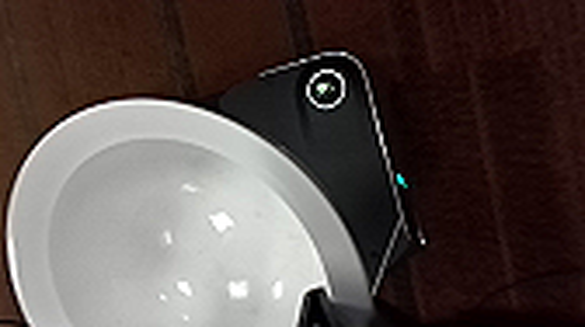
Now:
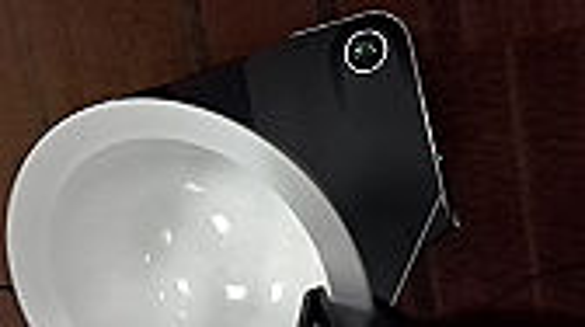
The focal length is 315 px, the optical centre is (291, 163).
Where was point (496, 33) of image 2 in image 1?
[459, 56]
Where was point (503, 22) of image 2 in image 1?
[464, 46]
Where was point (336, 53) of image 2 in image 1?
[300, 91]
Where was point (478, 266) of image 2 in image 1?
[457, 276]
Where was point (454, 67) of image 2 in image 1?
[422, 89]
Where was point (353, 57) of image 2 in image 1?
[315, 95]
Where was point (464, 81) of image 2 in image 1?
[432, 102]
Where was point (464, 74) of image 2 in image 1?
[432, 96]
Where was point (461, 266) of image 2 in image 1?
[441, 277]
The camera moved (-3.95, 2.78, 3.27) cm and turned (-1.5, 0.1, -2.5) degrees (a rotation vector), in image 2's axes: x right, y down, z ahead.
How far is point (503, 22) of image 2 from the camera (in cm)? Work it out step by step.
Same point in image 1: (464, 46)
Lens distortion: small
With the camera's turn undone = (464, 46) rotated by (1.5, -0.1, 2.5) degrees = (470, 44)
Disparity in x = 470 − 503 = -33 px
Pixels from centre = 470 − 291 = 179 px
Depth = (focal length × move right − pixels from centre × move ahead) ÷ disparity = (315 × (-3.95) − 179 × 3.27) ÷ (-33) = (-1244.25 − 585.33) ÷ (-33) = -1829.58 ÷ (-33) = 55.4 cm
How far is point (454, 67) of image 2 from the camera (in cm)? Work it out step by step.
Same point in image 1: (422, 89)
Lens distortion: small
With the camera's turn undone = (422, 89) rotated by (1.5, -0.1, 2.5) degrees = (425, 86)
Disparity in x = 425 − 454 = -29 px
Pixels from centre = 425 − 291 = 134 px
Depth = (focal length × move right − pixels from centre × move ahead) ÷ disparity = (315 × (-3.95) − 134 × 3.27) ÷ (-29) = (-1244.25 − 438.18) ÷ (-29) = -1682.43 ÷ (-29) = 58.0 cm
